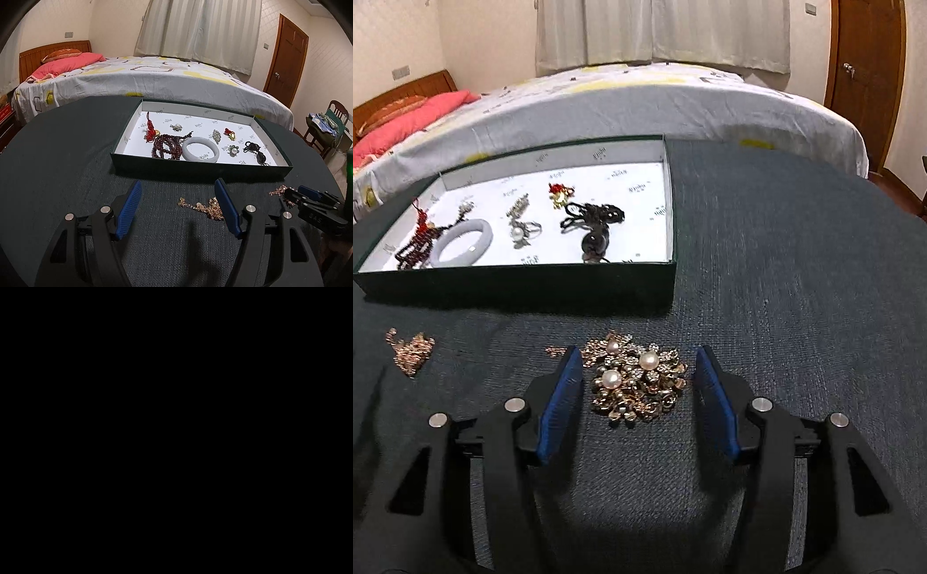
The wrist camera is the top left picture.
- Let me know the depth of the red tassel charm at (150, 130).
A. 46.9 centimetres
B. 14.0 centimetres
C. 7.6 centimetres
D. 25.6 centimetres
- D.
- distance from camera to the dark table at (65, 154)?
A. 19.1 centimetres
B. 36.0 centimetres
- A.
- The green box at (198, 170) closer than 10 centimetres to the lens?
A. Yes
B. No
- B.
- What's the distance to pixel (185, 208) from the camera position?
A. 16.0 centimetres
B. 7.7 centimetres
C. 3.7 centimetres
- A.
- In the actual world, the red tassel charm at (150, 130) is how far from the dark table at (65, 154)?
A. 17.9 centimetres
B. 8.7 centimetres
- A.
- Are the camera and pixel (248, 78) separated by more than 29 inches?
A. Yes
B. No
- A.
